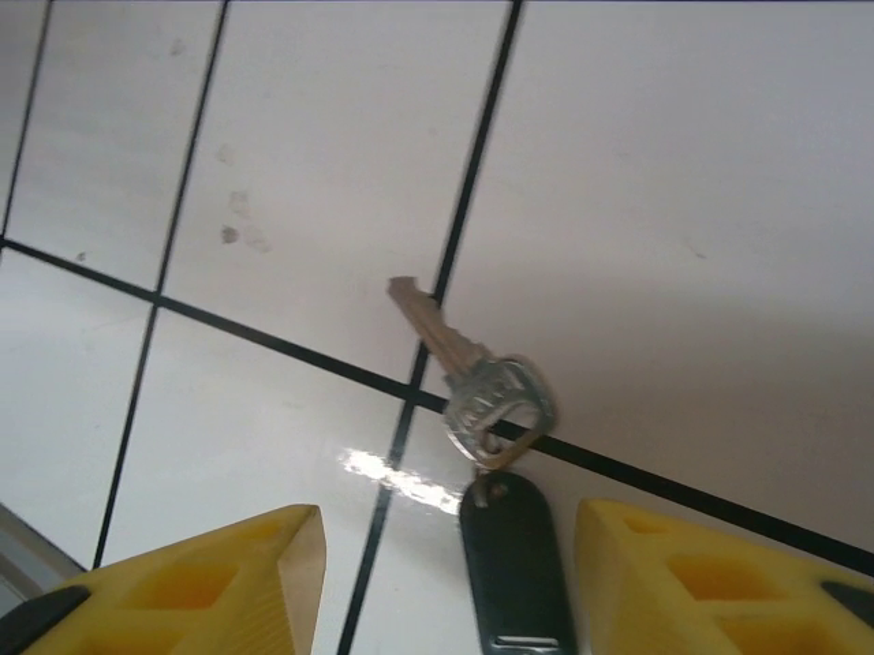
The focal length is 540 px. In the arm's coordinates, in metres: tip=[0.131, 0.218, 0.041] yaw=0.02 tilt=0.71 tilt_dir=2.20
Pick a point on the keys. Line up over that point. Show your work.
Keys: pixel (473, 382)
Spot straight below the gripper: (504, 500)
Error right in the image: about -0.008 m
Error up in the image: about 0.026 m
Image right, in the arm's axes = (cos(yaw), sin(yaw)) = (cos(0.02), sin(0.02)) = (1.000, 0.020)
Image up, in the arm's axes = (-sin(yaw), cos(yaw)) = (-0.020, 1.000)
Move = error right * image right + error up * image up = -0.008 * (1.000, 0.020) + 0.026 * (-0.020, 1.000) = (-0.009, 0.026) m
Target = tip + move = (0.131, 0.218) + (-0.009, 0.026) = (0.122, 0.244) m
Distance to move = sqrt((-0.009)^2 + 0.026^2) = 0.028 m
Already lined up (within 0.02 m)? 0.028 >= 0.02, so no
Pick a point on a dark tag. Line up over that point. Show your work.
Dark tag: pixel (511, 566)
Spot straight below the gripper: (504, 500)
Error right in the image: about 0.002 m
Error up in the image: about -0.014 m
Image right, in the arm's axes = (cos(yaw), sin(yaw)) = (cos(0.02), sin(0.02)) = (1.000, 0.020)
Image up, in the arm's axes = (-sin(yaw), cos(yaw)) = (-0.020, 1.000)
Move = error right * image right + error up * image up = 0.002 * (1.000, 0.020) + (-0.014) * (-0.020, 1.000) = (0.002, -0.014) m
Target = tip + move = (0.131, 0.218) + (0.002, -0.014) = (0.133, 0.204) m
Distance to move = sqrt(0.002^2 + (-0.014)^2) = 0.014 m
Already lined up (within 0.02 m)? 0.014 < 0.02, so yes
